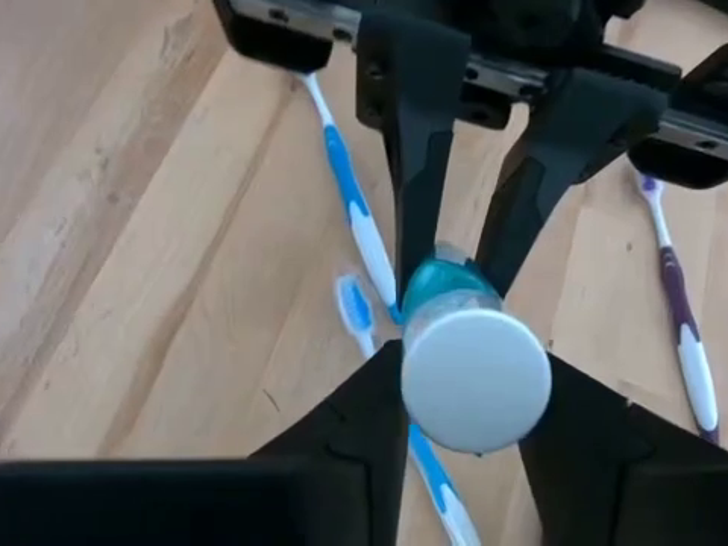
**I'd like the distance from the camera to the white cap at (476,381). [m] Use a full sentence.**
The white cap at (476,381) is at a depth of 0.069 meters.

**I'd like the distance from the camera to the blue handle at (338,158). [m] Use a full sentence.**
The blue handle at (338,158) is at a depth of 0.275 meters.

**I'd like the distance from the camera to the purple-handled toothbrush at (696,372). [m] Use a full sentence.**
The purple-handled toothbrush at (696,372) is at a depth of 0.284 meters.

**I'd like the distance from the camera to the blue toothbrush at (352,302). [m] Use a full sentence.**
The blue toothbrush at (352,302) is at a depth of 0.255 meters.

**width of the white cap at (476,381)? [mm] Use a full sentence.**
Side to side, the width of the white cap at (476,381) is about 21 millimeters.

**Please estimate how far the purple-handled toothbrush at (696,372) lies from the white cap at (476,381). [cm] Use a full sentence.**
The actual distance between the purple-handled toothbrush at (696,372) and the white cap at (476,381) is close to 27.0 centimeters.

